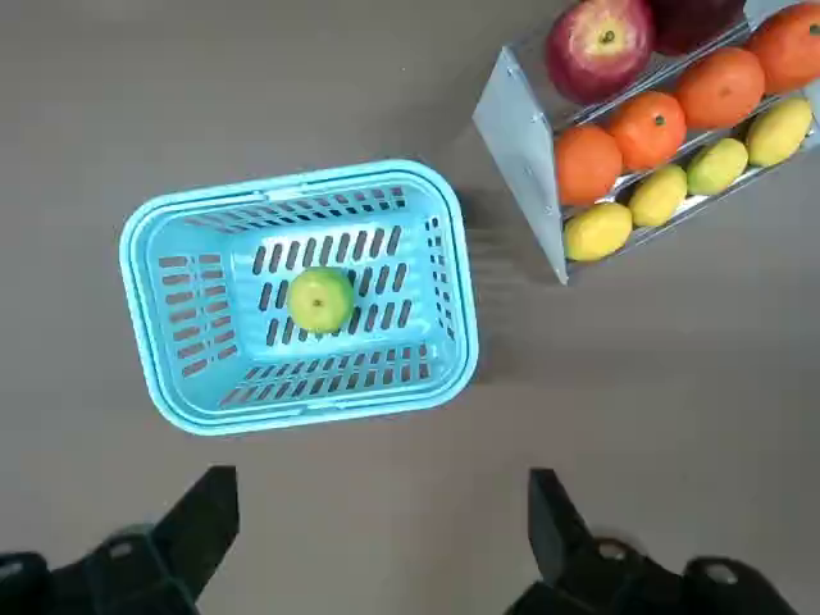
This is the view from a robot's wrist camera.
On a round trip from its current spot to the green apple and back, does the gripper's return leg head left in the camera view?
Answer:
No
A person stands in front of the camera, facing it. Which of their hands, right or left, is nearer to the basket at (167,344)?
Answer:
Right
